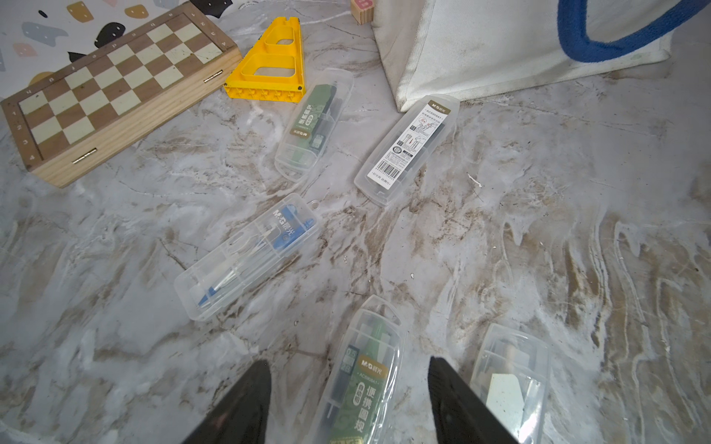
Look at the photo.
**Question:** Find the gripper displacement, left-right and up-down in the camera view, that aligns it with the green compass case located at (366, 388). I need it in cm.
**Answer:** The move is 1.0cm right and 8.1cm down.

